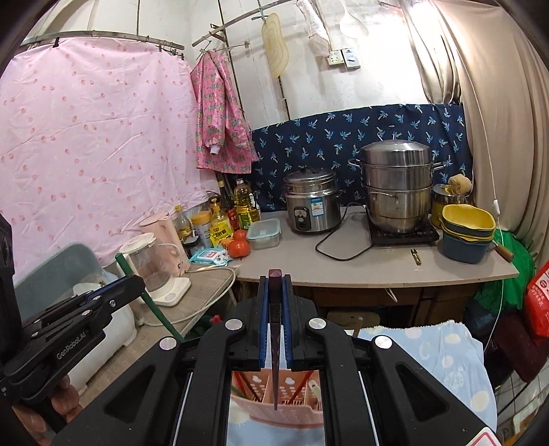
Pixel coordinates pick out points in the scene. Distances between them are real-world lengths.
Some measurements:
the spot at (452,203) → the spot at (343,316) length ... 752 mm.
the spot at (248,337) z distance from camera ... 76 mm.
far object the spot at (347,109) vs the spot at (369,154) ... The spot at (347,109).
the spot at (452,203)/the spot at (378,339) closer to camera ... The spot at (378,339).
depth order the spot at (343,316) vs the spot at (352,206) - farther ... The spot at (352,206).
direct distance the spot at (369,154)–the spot at (248,337) ... 751 mm.
